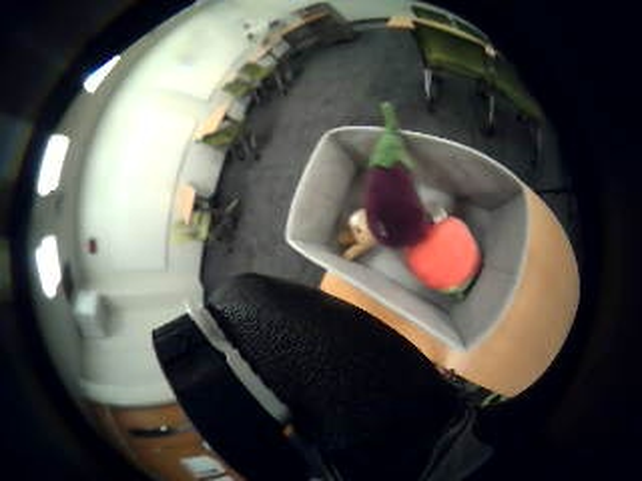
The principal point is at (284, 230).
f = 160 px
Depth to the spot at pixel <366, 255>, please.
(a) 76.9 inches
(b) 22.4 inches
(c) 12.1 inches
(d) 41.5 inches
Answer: c
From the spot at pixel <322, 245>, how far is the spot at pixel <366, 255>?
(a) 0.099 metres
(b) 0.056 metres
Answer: a
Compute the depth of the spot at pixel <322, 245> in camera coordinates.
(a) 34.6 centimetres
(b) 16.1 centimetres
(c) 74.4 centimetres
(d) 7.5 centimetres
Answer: a
